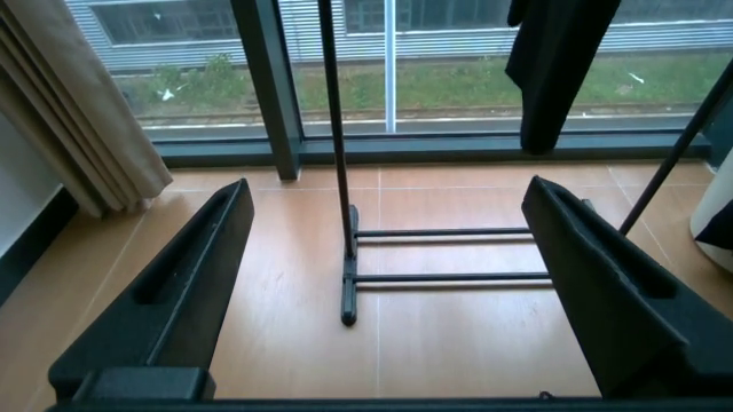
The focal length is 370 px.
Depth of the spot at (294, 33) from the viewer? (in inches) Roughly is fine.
Close to 46 inches.
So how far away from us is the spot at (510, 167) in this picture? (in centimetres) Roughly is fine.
The depth is 137 centimetres.
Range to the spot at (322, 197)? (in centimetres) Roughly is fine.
Roughly 128 centimetres from the viewpoint.
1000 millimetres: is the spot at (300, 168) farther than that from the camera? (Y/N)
Y.
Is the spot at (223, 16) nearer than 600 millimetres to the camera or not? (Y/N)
N.
